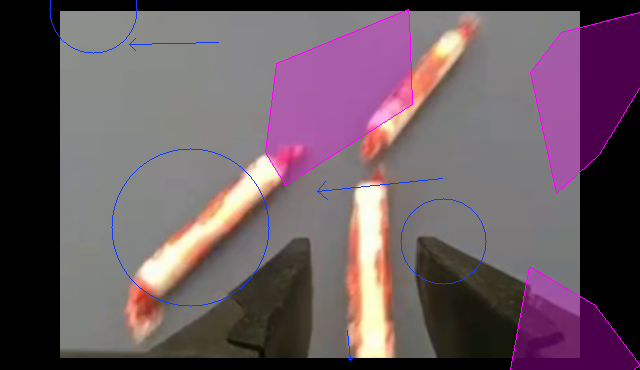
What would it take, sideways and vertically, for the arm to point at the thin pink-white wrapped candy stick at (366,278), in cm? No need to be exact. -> 1 centimetre to the right; 2 centimetres down
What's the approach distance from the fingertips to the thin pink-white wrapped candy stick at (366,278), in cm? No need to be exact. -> about 3 centimetres
